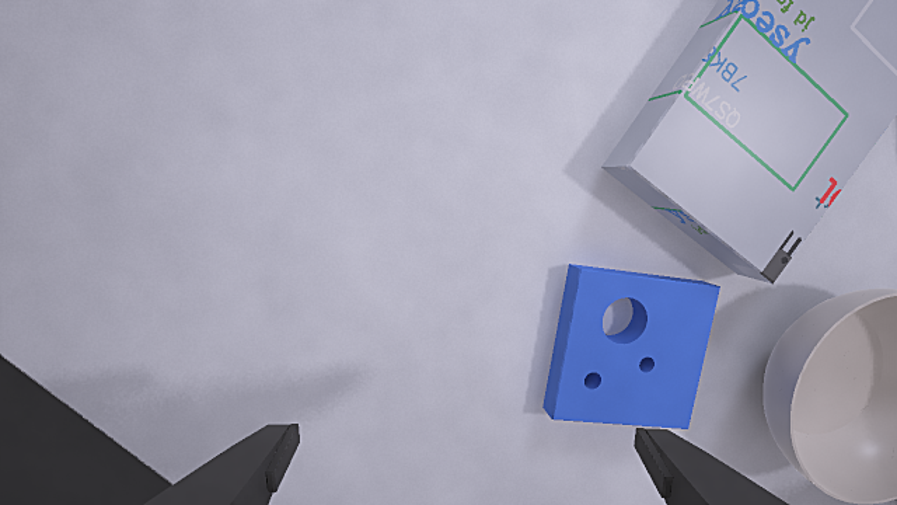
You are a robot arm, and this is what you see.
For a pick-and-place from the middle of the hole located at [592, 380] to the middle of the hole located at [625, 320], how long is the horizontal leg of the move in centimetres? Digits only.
2.9
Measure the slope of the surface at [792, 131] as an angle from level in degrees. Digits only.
0
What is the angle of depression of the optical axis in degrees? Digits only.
78
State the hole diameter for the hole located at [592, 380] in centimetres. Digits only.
0.8
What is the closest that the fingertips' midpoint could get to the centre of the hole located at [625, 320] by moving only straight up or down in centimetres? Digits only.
8.1
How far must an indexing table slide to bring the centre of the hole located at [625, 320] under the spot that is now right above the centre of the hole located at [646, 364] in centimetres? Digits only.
2.3
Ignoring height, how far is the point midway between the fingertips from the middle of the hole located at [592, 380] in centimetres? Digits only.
7.1
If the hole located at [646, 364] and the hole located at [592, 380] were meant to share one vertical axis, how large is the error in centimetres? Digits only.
2.5
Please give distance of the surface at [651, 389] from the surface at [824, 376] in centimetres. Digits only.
9.2
